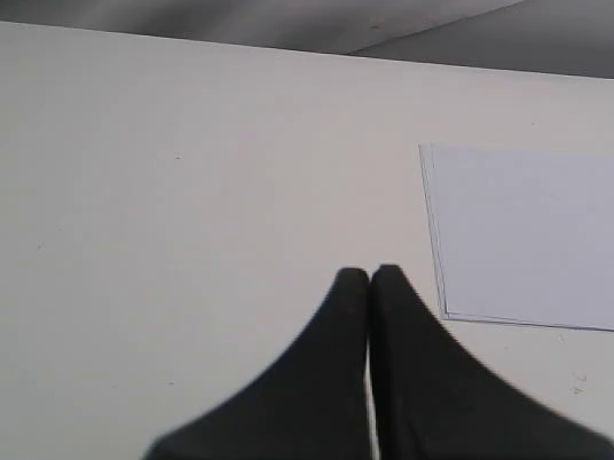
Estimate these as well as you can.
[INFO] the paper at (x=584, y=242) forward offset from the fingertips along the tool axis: 0.278m
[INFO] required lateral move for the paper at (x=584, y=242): Right
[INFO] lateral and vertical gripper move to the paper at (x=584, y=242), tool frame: Right by 0.162m, then down by 0.119m
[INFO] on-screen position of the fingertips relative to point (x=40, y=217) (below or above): Below
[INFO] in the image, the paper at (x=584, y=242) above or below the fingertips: Above
